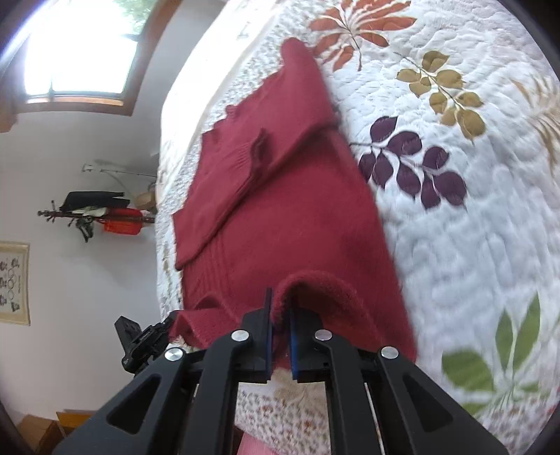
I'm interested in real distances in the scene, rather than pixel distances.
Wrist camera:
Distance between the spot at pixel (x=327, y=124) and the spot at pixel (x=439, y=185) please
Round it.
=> 11cm.
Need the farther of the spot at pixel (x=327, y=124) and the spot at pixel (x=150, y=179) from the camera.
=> The spot at pixel (x=150, y=179).
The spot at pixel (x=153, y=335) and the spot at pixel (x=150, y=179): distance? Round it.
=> 264cm.
